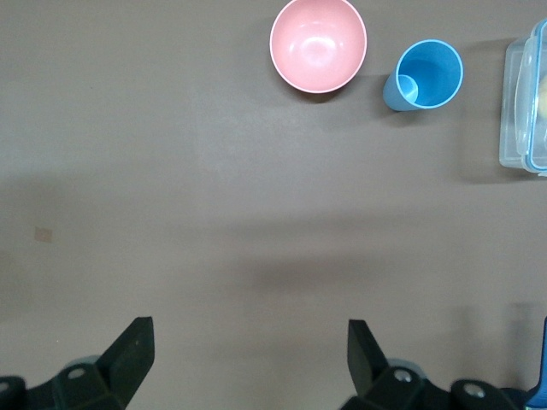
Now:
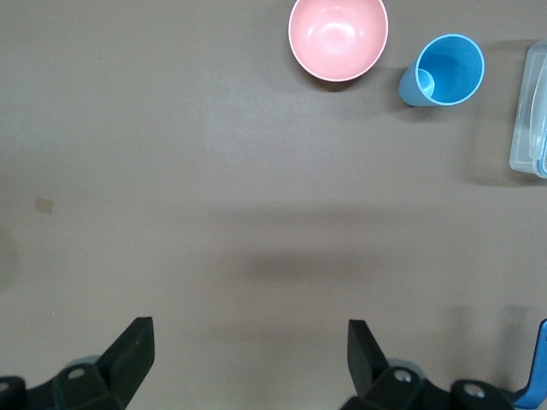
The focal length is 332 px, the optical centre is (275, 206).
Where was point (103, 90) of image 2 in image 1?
[95, 117]
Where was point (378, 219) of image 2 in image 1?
[373, 224]
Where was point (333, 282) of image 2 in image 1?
[334, 291]
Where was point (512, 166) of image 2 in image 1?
[502, 163]
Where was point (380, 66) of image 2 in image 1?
[363, 75]
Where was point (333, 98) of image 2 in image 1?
[320, 109]
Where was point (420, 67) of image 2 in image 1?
[402, 73]
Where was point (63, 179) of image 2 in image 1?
[61, 207]
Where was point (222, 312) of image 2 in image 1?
[226, 328]
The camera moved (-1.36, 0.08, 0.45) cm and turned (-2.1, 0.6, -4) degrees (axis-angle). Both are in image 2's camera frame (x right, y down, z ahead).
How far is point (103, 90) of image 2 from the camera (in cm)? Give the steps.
In image 1: (95, 117)
Lens distortion: small
With the camera's turn undone = (95, 117) rotated by (2.1, -0.6, 4) degrees = (96, 91)
Parallax in x = 96 - 103 = -7 px, too small to triangulate
Depth ≈ 52.2 cm
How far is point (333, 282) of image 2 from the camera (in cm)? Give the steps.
In image 1: (334, 291)
Lens distortion: small
With the camera's turn undone = (334, 291) rotated by (2.1, -0.6, 4) degrees = (324, 282)
Parallax in x = 324 - 333 = -9 px, too small to triangulate
Depth ≈ 56.1 cm
